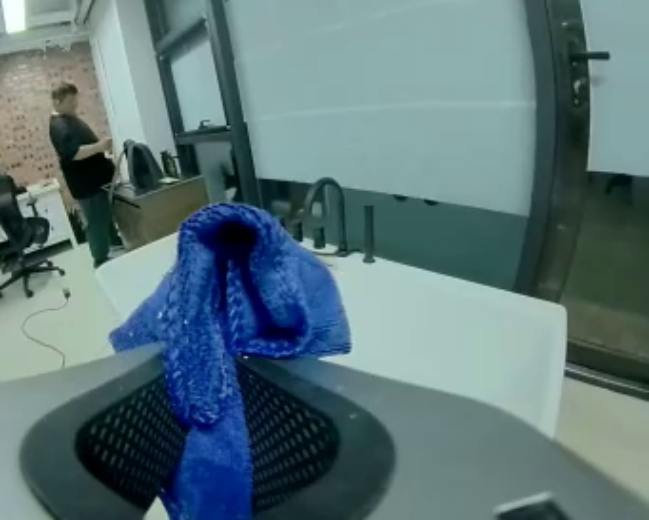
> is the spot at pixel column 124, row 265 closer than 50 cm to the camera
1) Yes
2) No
2
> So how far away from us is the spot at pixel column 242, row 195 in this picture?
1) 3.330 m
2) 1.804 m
2
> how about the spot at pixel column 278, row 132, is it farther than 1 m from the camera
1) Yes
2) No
1
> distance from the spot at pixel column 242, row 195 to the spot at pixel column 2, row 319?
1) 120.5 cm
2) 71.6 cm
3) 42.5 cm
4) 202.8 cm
4
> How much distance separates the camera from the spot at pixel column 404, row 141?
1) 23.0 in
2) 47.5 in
2
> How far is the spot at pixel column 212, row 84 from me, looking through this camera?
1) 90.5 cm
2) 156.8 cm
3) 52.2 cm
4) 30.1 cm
2
